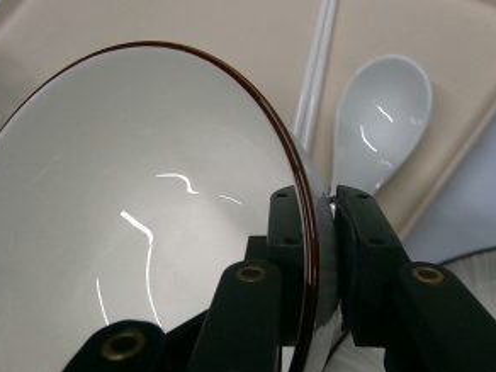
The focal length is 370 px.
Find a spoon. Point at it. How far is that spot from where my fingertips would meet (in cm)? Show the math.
Where the fingertips would meet: pixel (315, 225), depth: about 11.2 cm
Spoon: pixel (386, 104), depth: about 17.1 cm
Forward = object depth - fingertip depth = 17.1 - 11.2 = 5.9 cm
Right of the fingertips: about 3.8 cm
Down from the fingertips: about -5.3 cm
Total distance = sqrt(forward^2 + right^2 + down^2) = sqrt(5.9^2 + 3.8^2 + (-5.3)^2) = 8.8 cm
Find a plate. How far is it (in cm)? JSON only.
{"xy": [138, 162], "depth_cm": 16.7}
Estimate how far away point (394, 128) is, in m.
0.169
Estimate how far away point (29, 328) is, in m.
0.162
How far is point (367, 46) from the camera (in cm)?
20.2
